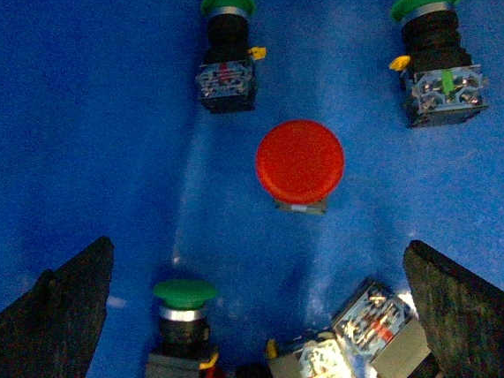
### To get my fingers lined up with the red button, which way and how far do I move sideways? Tell me briefly.
Around 2.5 centimeters right.

### Robot self-check: advance 2.3 centimeters in gripper direction; still short of the red button? Return a boolean.
True

